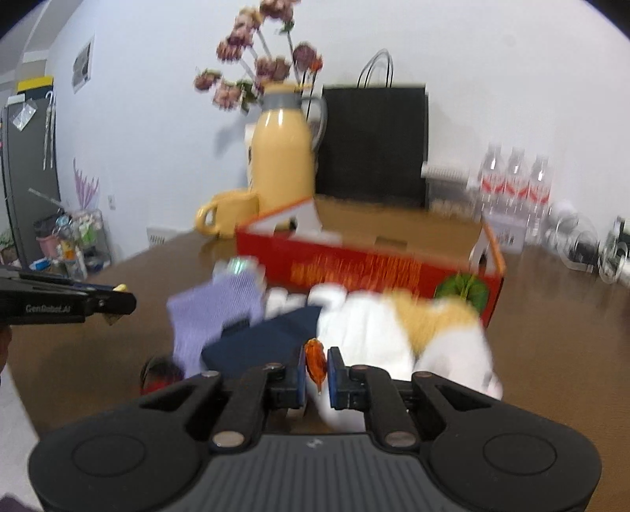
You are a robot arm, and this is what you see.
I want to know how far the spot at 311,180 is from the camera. 60.1 cm
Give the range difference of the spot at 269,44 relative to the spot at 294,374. 56.4 cm
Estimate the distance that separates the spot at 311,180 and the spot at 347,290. 35.6 cm
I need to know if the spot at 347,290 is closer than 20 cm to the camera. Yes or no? No
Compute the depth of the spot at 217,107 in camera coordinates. 83.4 cm
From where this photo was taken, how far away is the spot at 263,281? 30.7 cm
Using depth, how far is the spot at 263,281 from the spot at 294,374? 21.6 cm
